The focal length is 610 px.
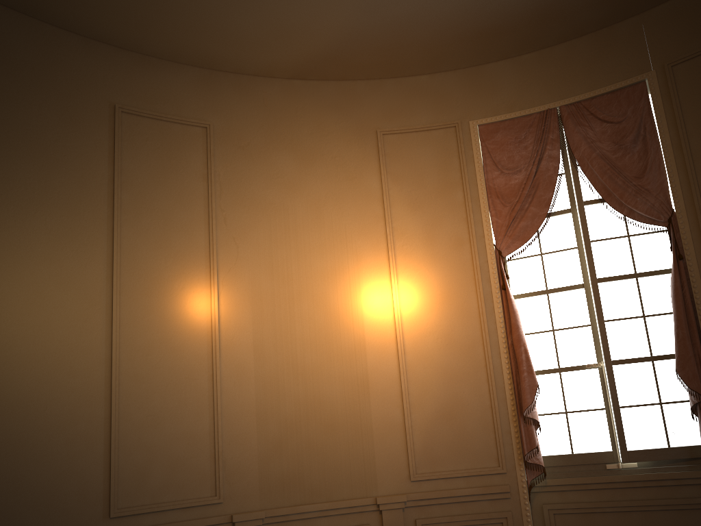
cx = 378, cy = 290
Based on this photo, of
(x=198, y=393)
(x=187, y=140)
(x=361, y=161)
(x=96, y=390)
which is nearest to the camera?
(x=96, y=390)

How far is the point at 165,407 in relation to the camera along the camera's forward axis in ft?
13.3

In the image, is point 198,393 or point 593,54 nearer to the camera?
point 198,393

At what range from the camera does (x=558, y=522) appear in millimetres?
4478

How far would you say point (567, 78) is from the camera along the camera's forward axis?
485 centimetres

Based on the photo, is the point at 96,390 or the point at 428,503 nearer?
the point at 96,390

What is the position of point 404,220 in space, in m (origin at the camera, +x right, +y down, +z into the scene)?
(0.21, -0.57, 4.89)

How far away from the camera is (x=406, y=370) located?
15.1 feet

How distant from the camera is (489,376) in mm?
4548

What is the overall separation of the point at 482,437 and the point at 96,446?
8.59 feet

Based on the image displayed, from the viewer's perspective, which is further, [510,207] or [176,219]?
[510,207]

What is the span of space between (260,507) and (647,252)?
3.35 meters

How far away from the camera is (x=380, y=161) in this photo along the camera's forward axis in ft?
16.3

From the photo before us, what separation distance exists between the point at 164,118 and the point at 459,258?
8.15 ft

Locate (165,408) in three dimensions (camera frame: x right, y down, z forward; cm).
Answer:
(-143, 79, 406)

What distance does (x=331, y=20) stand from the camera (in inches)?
173

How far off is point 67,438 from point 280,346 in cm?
150

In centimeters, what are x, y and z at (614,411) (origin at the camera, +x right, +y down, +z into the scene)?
(169, 86, 434)

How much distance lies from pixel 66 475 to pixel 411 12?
384 cm

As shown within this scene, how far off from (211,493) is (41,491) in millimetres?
1022

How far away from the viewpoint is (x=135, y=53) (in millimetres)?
4559

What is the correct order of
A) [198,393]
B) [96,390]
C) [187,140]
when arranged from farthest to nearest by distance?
[187,140] > [198,393] > [96,390]

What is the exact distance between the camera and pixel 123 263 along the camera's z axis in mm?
4138
